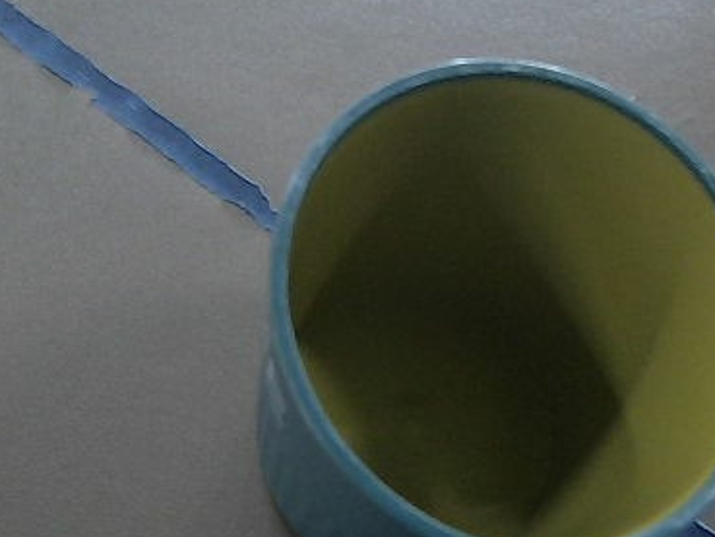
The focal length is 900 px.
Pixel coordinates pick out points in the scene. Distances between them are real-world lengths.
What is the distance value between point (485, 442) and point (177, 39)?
141 millimetres

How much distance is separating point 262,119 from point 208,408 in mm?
83

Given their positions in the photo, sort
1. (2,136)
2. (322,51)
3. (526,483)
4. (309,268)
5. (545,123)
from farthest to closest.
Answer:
(322,51) → (2,136) → (526,483) → (309,268) → (545,123)

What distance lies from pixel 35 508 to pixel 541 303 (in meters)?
0.120

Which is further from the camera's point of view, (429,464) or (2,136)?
(2,136)

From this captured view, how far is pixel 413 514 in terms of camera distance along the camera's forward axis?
0.123m

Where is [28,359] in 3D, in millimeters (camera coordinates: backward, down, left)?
(-217, 21, 75)

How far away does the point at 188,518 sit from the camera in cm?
20.8

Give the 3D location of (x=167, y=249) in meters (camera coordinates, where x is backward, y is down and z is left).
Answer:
(-0.234, -0.005, 0.047)

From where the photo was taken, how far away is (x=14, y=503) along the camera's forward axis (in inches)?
8.06

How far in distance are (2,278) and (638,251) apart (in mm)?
148

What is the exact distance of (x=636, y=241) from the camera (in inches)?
6.71

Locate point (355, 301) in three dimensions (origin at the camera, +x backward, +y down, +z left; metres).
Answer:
(-0.225, 0.008, 0.000)

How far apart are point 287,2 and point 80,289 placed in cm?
10.6

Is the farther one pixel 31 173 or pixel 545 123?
pixel 31 173

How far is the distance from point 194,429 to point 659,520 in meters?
0.120

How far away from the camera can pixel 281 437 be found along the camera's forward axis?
6.35 inches

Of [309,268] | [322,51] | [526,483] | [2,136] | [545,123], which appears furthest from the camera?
[322,51]

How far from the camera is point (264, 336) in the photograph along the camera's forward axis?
9.00 inches

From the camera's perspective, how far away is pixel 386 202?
187 millimetres

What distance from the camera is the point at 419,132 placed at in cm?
16.4

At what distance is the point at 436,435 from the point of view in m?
0.220

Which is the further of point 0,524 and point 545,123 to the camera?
point 0,524
